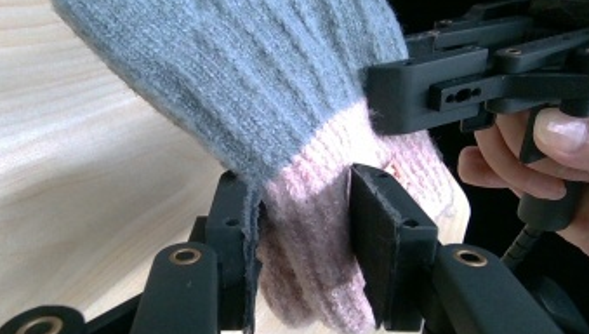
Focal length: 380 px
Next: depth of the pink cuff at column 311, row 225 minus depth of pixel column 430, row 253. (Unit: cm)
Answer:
2.4
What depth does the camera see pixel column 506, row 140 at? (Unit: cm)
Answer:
19.1
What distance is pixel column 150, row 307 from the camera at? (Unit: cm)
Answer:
5.3
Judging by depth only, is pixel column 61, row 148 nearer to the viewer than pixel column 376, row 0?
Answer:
No.
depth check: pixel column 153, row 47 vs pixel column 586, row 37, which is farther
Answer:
pixel column 586, row 37
